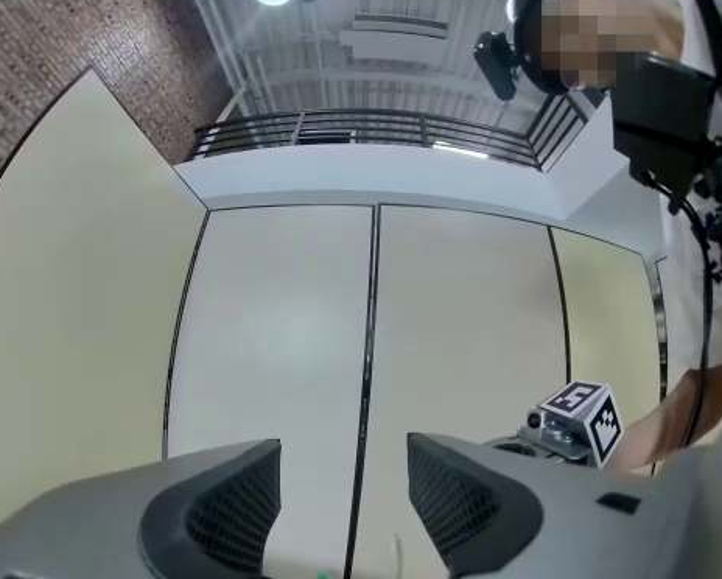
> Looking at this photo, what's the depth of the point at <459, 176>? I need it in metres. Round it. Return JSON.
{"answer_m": 1.93}
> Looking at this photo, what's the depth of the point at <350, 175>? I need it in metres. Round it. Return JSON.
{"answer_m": 1.93}
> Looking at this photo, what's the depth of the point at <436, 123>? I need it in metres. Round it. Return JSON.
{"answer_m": 2.53}
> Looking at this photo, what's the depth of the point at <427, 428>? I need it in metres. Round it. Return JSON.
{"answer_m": 0.75}
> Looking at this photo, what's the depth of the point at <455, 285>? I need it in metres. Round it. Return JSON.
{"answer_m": 0.93}
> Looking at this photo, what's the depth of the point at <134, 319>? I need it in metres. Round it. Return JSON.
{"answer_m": 0.65}
